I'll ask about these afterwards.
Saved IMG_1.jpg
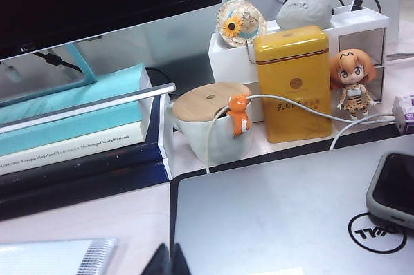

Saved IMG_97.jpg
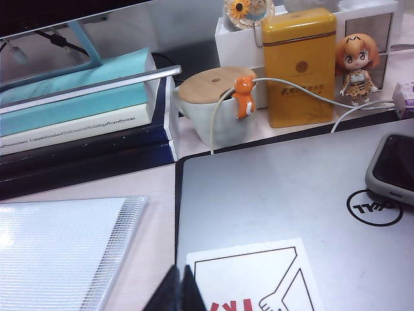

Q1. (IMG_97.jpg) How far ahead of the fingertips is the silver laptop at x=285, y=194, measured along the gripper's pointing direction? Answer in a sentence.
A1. Depth-wise, along the approach, the silver laptop at x=285, y=194 lies in front of the fingers by 14.8 cm.

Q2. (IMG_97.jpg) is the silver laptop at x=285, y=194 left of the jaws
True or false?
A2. false

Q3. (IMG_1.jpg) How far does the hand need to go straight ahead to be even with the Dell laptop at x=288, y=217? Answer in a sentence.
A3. The Dell laptop at x=288, y=217 lies ahead of the gripper tips, along the gripper axis, by 13.1 cm.

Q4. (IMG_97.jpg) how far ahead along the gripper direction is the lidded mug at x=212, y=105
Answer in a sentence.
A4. The approach depth from the fingertips to the lidded mug at x=212, y=105 is about 26.4 cm.

